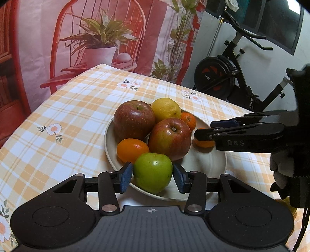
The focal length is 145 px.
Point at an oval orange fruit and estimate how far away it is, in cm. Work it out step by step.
Pixel: (133, 150)
Edge pixels: (118, 159), (142, 141)
Apparent span = sqrt((142 - 118)**2 + (159 - 141)**2) = 30 px
Real span ~ 3.9 cm
Depth = focal length * real span / apparent span = 145 * 3.9 / 30 = 18.9 cm
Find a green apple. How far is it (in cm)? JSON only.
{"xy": [152, 173], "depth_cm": 13.8}
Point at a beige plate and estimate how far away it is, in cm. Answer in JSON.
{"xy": [213, 164], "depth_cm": 22.1}
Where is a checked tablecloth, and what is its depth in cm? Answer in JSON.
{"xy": [77, 108], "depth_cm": 27.2}
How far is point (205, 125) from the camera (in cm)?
27.5
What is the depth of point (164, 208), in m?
0.061
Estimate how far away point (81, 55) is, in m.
0.442
